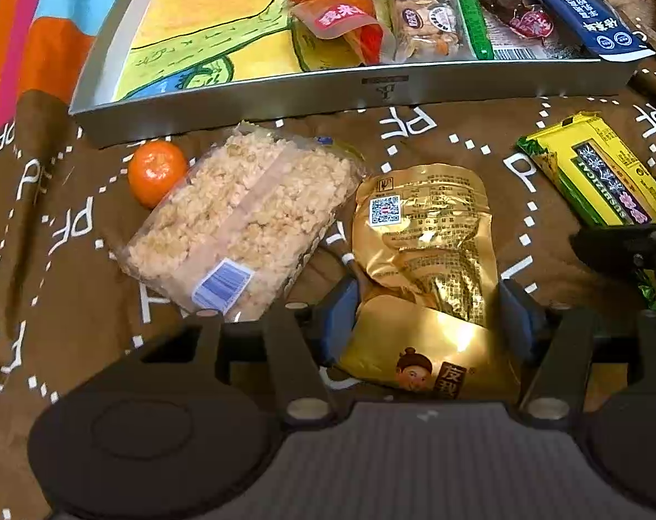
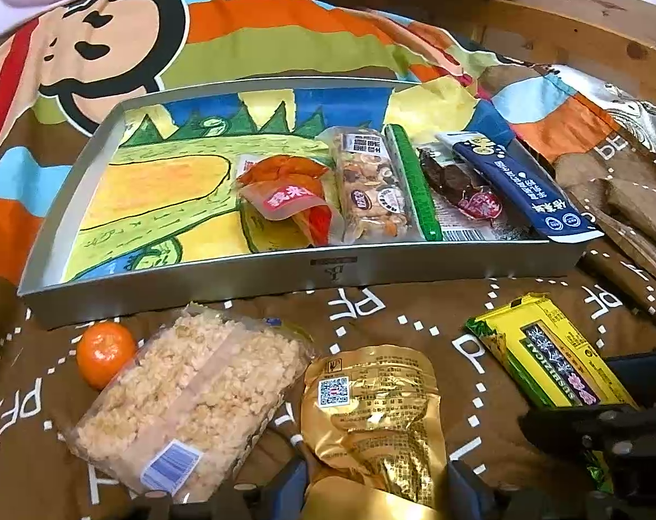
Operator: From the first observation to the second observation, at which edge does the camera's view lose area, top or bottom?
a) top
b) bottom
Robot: b
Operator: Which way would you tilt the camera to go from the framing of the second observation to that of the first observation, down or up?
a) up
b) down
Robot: b
